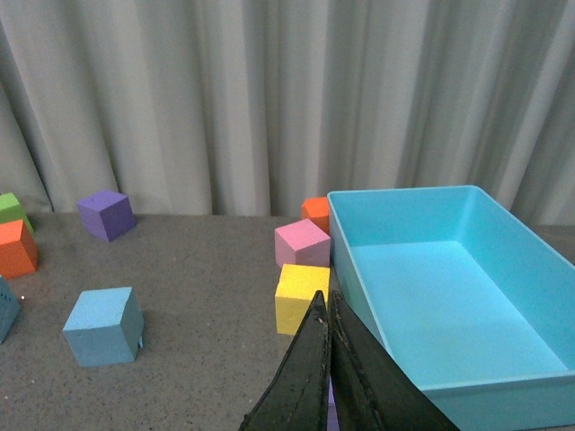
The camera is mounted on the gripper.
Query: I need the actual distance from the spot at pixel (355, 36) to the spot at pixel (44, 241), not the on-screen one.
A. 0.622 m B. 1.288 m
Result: A. 0.622 m
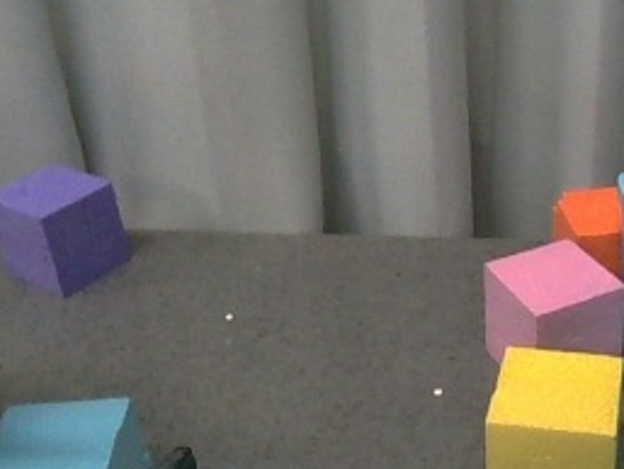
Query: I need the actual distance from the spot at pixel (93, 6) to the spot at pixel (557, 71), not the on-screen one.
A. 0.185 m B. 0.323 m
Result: B. 0.323 m
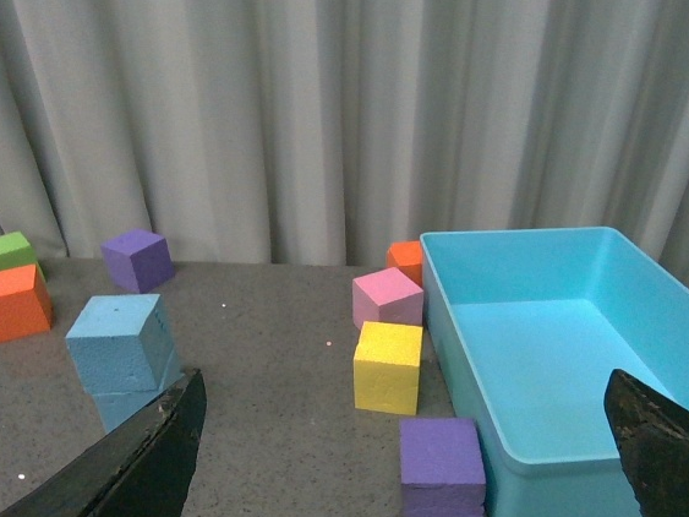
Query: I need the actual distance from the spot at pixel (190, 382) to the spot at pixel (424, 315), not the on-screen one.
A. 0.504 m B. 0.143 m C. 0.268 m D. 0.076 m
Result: A. 0.504 m
